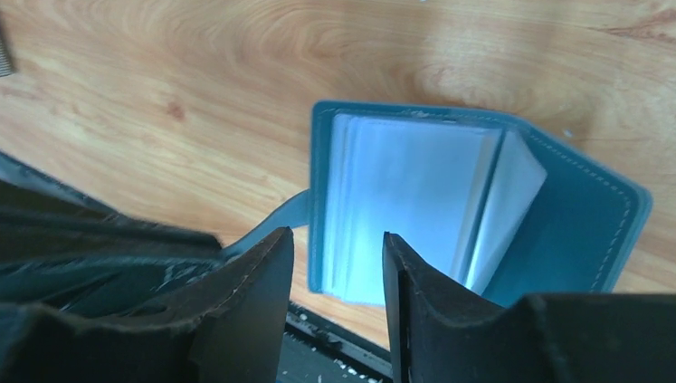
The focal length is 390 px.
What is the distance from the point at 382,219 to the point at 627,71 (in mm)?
109

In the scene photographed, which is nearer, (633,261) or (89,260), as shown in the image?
(89,260)

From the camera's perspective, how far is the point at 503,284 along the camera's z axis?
17.5 centimetres

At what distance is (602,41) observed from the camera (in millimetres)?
136

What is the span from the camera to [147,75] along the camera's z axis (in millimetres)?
272

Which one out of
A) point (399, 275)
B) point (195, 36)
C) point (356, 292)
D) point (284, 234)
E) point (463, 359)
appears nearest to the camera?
point (463, 359)

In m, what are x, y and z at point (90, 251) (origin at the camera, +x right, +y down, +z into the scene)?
(-0.070, 0.017, 0.112)

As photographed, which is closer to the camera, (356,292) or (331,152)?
(331,152)

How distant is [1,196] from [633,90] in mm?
205

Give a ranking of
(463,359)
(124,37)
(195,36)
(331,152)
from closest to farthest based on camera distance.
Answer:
(463,359), (331,152), (195,36), (124,37)

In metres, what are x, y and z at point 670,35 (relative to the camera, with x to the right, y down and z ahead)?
(0.112, -0.053, 0.126)

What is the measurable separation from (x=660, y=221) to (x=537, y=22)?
0.09 m

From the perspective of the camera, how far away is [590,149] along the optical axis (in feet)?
0.49

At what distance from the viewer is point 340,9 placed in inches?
7.21

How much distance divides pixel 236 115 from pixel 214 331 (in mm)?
191

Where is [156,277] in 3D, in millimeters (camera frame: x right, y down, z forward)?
(-60, 28, 130)

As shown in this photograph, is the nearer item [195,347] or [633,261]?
[195,347]

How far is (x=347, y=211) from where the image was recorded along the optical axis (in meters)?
0.17

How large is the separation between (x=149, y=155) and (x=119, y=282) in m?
0.20

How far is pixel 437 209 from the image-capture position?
0.551ft

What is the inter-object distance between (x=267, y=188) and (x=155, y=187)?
4.76 inches

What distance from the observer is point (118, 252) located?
117 millimetres

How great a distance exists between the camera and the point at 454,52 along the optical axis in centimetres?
16.4
